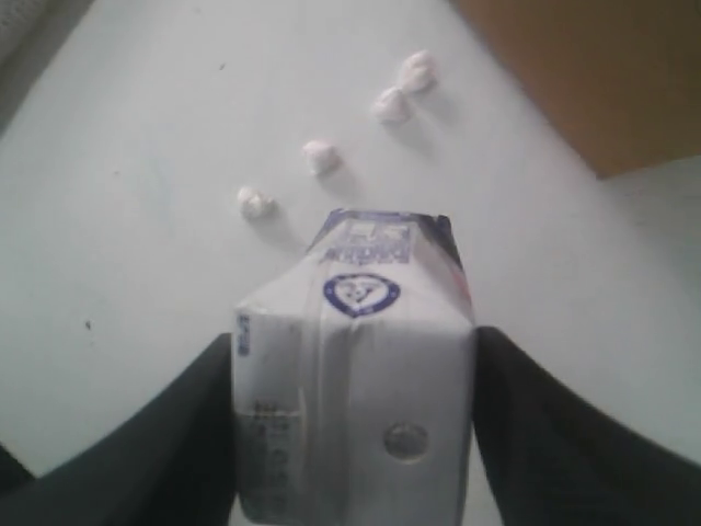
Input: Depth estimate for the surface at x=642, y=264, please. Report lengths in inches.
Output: 13.4
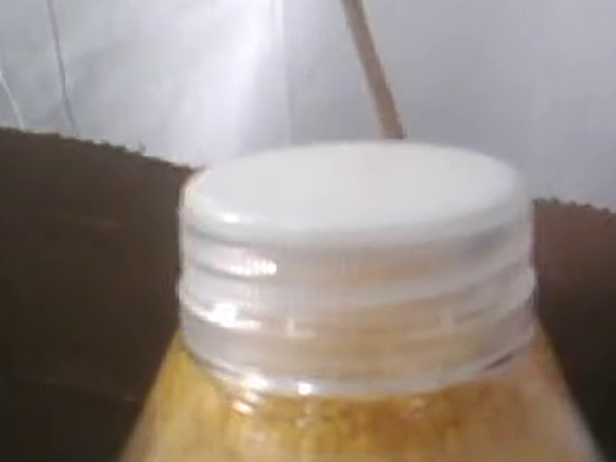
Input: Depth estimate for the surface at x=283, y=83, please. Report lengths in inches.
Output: 24.8
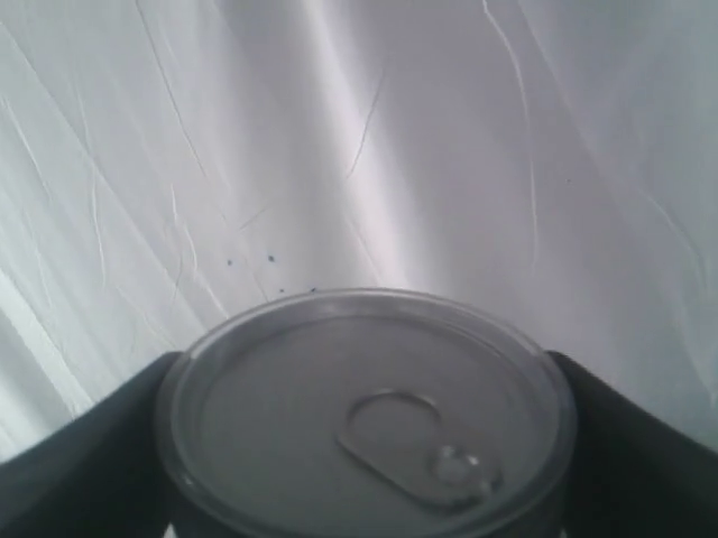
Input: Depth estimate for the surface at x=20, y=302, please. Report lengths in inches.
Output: 32.1
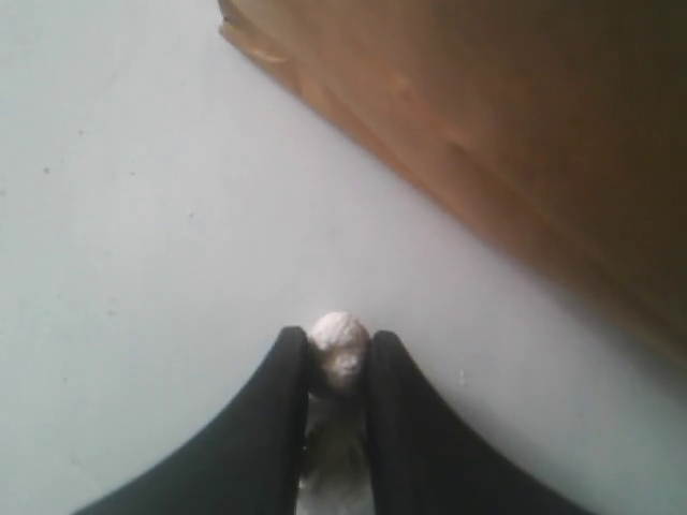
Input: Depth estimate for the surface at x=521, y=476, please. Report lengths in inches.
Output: 2.7
